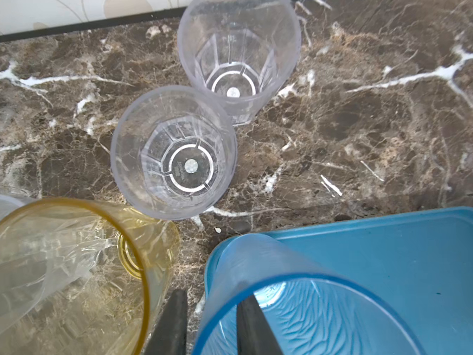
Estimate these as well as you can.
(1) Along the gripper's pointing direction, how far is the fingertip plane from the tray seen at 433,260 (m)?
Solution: I'd say 0.094 m.
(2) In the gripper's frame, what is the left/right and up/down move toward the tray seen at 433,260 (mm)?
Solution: The alignment correction needed for the tray seen at 433,260 in the gripper's own frame is 204 mm right and 78 mm down.
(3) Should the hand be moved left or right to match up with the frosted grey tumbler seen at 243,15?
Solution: Right!
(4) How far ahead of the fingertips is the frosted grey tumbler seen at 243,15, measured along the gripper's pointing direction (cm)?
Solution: Roughly 15.7 cm ahead of the tips.
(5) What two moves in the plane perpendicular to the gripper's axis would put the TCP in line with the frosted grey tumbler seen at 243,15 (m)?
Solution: In gripper coordinates, pointing the fingers straight at the frosted grey tumbler seen at 243,15 calls for a shift of 0.028 m right and 0.105 m up.
